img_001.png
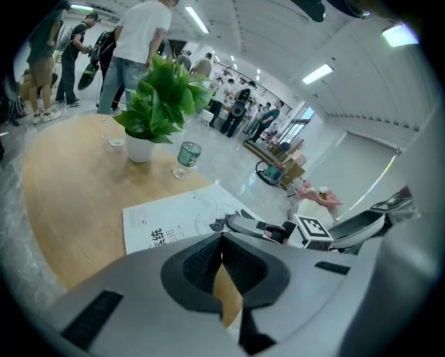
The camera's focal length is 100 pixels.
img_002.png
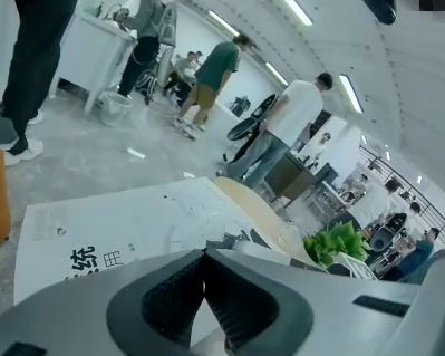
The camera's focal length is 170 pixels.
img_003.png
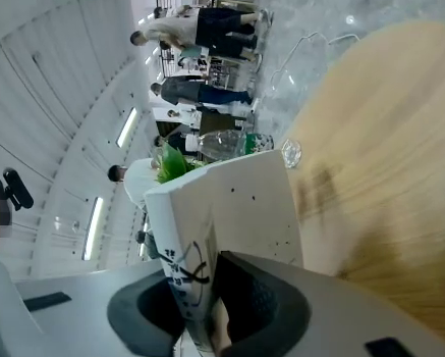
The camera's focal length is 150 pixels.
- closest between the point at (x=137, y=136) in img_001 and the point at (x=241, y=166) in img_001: The point at (x=137, y=136) in img_001.
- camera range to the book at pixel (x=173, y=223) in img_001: 22.0 centimeters.
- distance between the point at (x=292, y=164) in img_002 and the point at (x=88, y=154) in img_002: 262.3 centimeters.
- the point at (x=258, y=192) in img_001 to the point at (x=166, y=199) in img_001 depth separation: 137.4 centimeters.
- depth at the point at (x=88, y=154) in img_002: 99.7 centimeters.
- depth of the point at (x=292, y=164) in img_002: 259.9 centimeters.
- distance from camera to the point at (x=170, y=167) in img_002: 154.9 centimeters.
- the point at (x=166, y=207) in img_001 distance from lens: 23.9 centimeters.
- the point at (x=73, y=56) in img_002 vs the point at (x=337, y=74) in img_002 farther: The point at (x=337, y=74) in img_002.
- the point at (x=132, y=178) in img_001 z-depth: 23.5 centimeters.
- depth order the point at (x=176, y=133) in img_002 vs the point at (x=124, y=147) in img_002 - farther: The point at (x=176, y=133) in img_002.
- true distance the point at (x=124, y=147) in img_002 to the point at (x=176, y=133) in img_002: 103.7 centimeters.
